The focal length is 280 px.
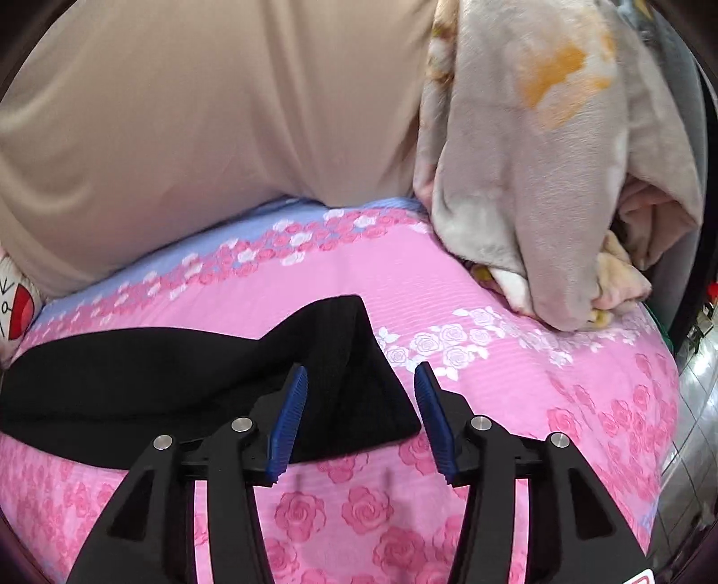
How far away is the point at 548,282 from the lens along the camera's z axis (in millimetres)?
257

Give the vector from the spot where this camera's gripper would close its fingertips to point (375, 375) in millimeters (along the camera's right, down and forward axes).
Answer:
(10, 18, 72)

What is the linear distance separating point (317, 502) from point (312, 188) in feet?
1.544

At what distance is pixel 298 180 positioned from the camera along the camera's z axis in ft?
1.505

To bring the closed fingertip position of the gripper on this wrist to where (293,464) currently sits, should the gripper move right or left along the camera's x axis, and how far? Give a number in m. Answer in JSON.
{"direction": "left", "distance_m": 0.048}

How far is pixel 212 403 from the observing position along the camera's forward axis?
0.640ft

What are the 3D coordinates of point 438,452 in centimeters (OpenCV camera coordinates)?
(2.5, 4.8, 7.7)

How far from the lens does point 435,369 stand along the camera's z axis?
0.212 meters

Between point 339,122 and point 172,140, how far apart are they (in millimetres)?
283

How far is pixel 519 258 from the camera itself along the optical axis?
300 millimetres

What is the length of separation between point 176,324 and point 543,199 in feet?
1.514

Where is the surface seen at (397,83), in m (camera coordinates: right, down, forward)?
(0.059, -0.350, 0.341)

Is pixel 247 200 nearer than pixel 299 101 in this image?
No

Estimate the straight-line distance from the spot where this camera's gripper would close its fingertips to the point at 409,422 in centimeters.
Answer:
6.9

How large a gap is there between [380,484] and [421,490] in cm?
2.6

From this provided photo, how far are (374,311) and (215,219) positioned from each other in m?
0.411

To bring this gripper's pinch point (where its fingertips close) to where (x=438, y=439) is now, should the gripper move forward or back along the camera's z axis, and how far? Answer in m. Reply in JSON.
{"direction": "back", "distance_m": 0.050}

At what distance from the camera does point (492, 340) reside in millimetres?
223

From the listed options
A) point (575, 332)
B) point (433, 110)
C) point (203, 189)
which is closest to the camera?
point (575, 332)

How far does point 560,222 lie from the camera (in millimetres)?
220

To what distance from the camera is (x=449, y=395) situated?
92 mm

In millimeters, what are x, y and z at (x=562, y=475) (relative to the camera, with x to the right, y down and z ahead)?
(53, 46, 47)

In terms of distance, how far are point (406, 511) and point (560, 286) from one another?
261 millimetres

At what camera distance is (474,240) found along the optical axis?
0.326 metres

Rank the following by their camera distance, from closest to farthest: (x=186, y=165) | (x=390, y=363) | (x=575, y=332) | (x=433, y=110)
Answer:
(x=390, y=363) < (x=575, y=332) < (x=433, y=110) < (x=186, y=165)

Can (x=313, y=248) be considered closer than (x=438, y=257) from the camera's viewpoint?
No

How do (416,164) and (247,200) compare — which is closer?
(416,164)
